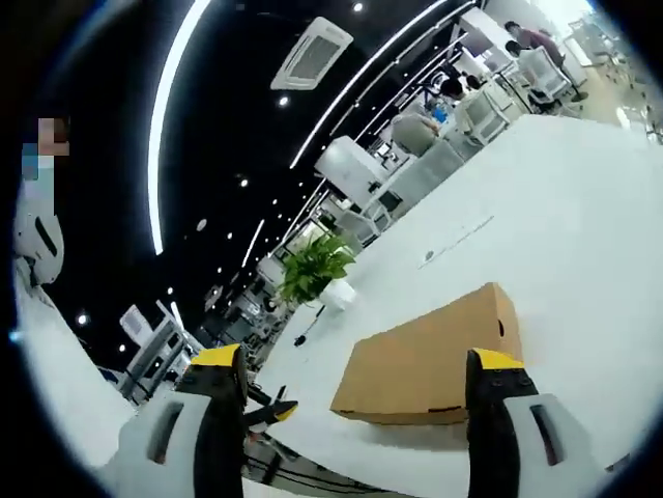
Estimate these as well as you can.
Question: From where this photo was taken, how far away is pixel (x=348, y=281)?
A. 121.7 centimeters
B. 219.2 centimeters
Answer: A

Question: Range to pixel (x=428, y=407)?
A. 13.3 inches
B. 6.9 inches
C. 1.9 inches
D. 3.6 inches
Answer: B

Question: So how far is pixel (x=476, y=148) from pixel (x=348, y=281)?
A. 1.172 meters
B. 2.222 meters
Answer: B

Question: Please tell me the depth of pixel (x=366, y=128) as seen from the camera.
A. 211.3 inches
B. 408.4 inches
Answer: A

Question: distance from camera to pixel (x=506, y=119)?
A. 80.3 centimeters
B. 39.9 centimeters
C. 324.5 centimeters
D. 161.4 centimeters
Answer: D

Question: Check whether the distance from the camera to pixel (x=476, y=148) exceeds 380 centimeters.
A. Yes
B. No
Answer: B

